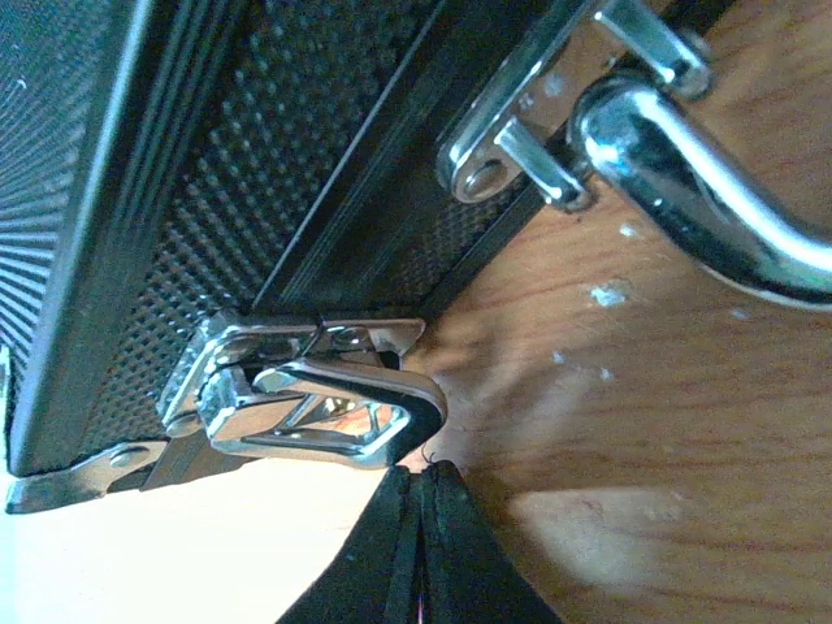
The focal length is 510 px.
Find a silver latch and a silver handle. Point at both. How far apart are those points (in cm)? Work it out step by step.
Silver latch: pixel (273, 386), depth: about 7.0 cm
Silver handle: pixel (631, 133), depth: about 5.1 cm
Gap across the image: about 5.0 cm
Depth gap = 7.0 - 5.1 = 1.9 cm
Distance = sqrt(gap across the image^2 + depth gap^2) = sqrt(5.0^2 + 1.9^2) = 5.3 cm
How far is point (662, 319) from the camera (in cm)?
7.0
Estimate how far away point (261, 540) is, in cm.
14.6
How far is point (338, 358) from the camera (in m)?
0.08
